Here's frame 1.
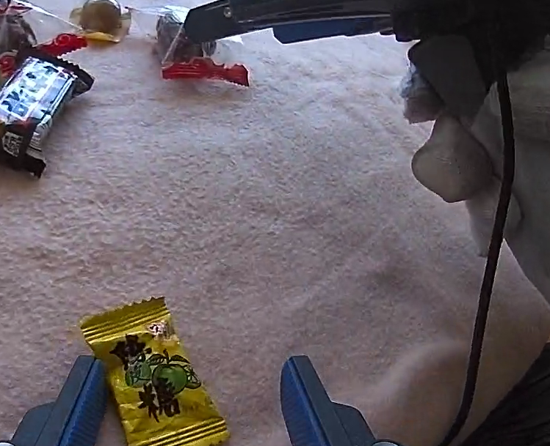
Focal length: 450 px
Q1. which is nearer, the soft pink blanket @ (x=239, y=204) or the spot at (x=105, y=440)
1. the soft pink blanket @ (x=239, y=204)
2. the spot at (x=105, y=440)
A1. 2

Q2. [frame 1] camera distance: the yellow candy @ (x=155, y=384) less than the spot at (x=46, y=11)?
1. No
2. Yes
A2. 2

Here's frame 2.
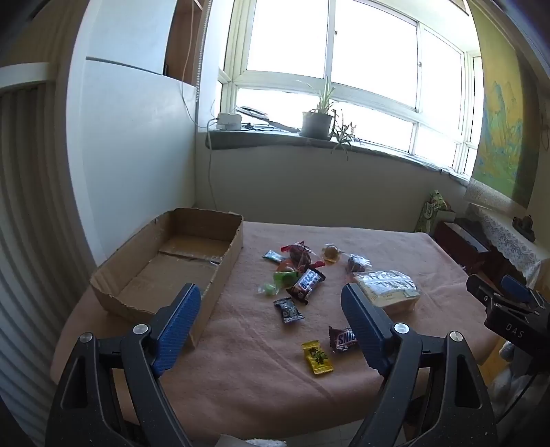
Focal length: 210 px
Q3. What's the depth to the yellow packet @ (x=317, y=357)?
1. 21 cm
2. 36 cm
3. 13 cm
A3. 1

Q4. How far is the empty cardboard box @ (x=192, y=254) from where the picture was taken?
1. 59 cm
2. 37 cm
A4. 2

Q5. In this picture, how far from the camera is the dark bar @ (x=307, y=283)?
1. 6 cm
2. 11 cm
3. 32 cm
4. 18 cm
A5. 3

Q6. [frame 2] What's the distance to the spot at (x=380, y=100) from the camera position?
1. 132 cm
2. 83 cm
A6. 1

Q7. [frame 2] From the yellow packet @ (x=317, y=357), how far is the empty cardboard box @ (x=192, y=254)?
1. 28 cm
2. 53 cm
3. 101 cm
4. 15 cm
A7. 1

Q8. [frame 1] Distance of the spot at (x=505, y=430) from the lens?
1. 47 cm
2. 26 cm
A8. 2

